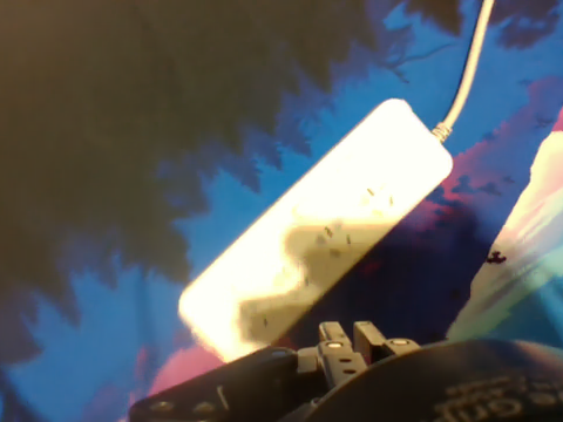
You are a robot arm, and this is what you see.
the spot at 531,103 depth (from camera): 43cm
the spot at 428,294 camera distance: 43cm
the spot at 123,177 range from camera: 39cm
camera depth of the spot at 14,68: 38cm
